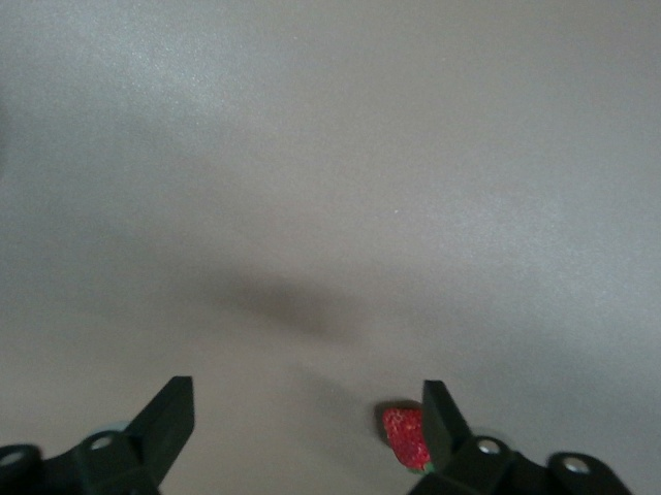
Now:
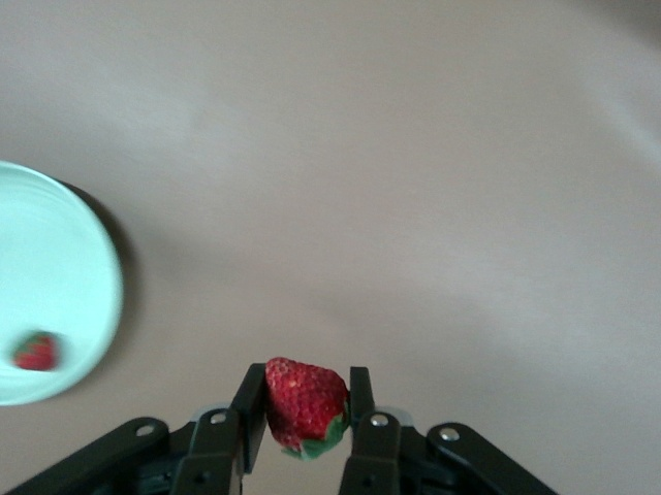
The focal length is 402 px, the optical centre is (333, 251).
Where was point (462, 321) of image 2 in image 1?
[492, 162]
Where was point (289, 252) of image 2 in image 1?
[182, 28]
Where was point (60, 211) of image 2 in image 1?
out of view
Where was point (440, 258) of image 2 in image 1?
[456, 43]
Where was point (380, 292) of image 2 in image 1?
[346, 105]
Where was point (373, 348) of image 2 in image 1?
[333, 207]
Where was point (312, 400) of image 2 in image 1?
moved
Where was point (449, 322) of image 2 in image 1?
[469, 164]
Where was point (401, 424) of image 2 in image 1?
on the gripper
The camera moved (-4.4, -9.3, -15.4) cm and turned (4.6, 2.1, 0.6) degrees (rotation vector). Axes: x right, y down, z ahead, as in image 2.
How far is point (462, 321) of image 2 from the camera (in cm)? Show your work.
Match in image 1: (492, 162)
Lens distortion: small
With the camera's turn undone = (492, 162) rotated by (-4.6, -2.1, -0.6) degrees = (472, 195)
Shift in y = 195 − 321 = -126 px
Pixels from centre = 195 − 251 = -56 px
Depth = (focal length × move down − pixels from centre × move ahead) ÷ shift = (402 × (-9.3) − (-56) × (-15.4)) ÷ (-126) = (-3738.6 − 862.4) ÷ (-126) = -4601 ÷ (-126) = 36.5 cm
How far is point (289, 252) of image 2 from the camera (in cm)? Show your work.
Match in image 1: (182, 28)
Lens distortion: small
With the camera's turn undone = (182, 28) rotated by (-4.6, -2.1, -0.6) degrees = (169, 67)
Shift in y = 67 − 252 = -185 px
Pixels from centre = 67 − 251 = -184 px
Depth = (focal length × move down − pixels from centre × move ahead) ÷ shift = (402 × (-9.3) − (-184) × (-15.4)) ÷ (-185) = (-3738.6 − 2833.6) ÷ (-185) = -6572.2 ÷ (-185) = 35.5 cm
